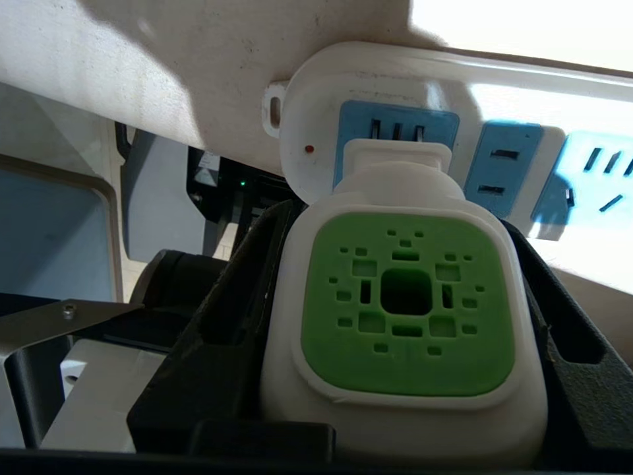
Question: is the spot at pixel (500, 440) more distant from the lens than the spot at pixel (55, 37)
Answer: no

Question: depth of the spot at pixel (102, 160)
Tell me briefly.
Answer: 99.2 centimeters from the camera.

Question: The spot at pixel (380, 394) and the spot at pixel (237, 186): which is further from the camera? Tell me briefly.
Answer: The spot at pixel (237, 186), it's more distant.

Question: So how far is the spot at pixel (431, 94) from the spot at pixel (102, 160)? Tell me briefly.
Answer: ~100.1 centimeters

